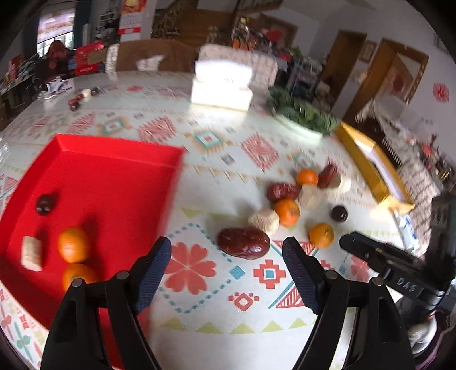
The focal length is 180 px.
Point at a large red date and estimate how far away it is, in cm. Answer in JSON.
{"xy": [243, 242], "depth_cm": 15.6}
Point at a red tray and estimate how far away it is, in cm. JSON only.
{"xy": [114, 176], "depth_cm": 19.1}
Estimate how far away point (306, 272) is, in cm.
7.4
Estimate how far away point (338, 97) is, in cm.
235.8
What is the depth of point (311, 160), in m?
0.327
